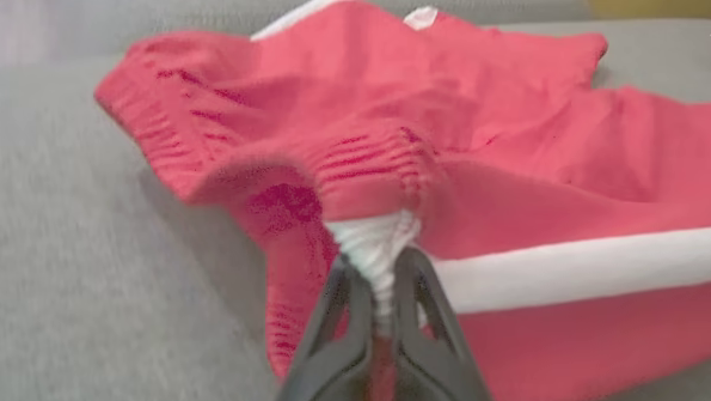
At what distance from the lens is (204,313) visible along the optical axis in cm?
17.4

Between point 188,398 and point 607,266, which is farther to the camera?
point 188,398

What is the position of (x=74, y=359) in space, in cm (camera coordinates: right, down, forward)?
(-7.5, 4.3, 15.8)

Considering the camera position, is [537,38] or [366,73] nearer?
[366,73]

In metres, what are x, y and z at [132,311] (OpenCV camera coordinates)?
(-0.065, 0.033, 0.172)

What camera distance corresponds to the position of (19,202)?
206 mm

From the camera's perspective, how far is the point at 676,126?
10.80 inches

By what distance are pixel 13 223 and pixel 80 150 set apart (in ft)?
0.155

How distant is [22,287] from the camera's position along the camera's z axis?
0.175 m

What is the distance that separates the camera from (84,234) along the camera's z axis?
0.196 meters

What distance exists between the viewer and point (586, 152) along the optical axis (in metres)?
0.231

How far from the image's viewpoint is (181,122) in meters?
0.187

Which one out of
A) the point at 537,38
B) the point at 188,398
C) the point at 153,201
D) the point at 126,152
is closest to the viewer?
the point at 188,398

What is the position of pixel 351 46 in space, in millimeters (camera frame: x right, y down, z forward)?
(-2, -82, 315)

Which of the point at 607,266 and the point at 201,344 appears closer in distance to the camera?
the point at 607,266

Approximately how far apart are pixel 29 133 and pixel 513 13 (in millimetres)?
519

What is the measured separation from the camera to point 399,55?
319 millimetres

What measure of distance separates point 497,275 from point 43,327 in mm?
127

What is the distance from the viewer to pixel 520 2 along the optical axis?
0.637 metres

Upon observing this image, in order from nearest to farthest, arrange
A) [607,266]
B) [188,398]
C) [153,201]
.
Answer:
[607,266]
[188,398]
[153,201]

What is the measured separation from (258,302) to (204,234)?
3.7cm

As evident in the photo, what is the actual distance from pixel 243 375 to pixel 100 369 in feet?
0.122

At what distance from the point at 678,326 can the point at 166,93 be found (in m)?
0.168
